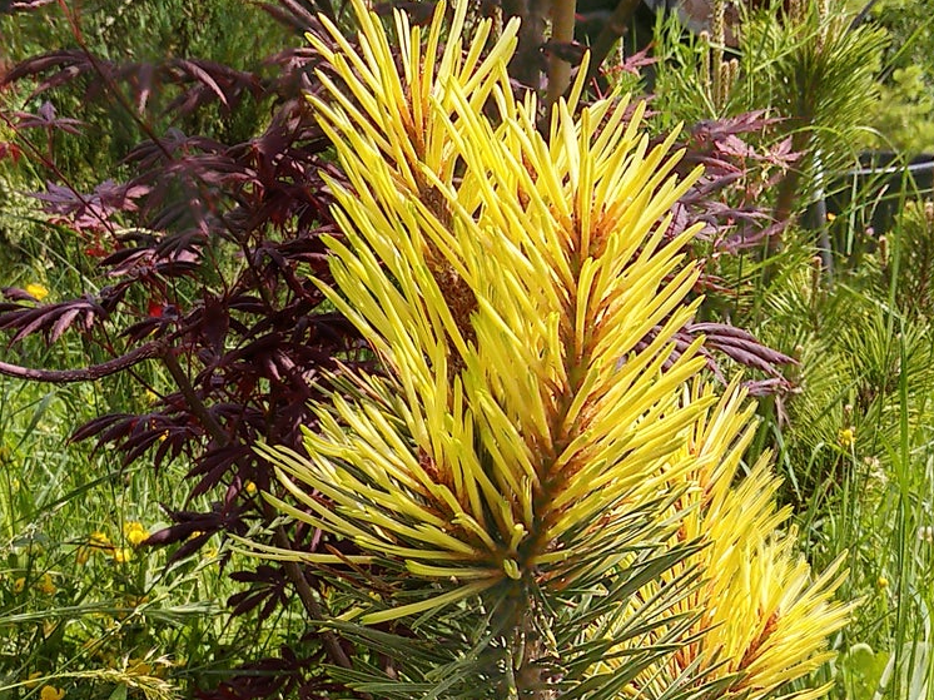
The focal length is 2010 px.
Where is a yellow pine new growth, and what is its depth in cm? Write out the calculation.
Position in the image: (492, 321)
Edges: (455, 6), (508, 581)
Apparent span = sqrt((508 - 455)^2 + (581 - 6)^2) = 577 px
True span ≈ 17.4 cm
Depth = focal length * true span / apparent span = 2010 * 17.4 / 577 = 60.6 cm
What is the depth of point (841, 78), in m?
1.768
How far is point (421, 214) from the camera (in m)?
0.590
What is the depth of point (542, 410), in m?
0.593
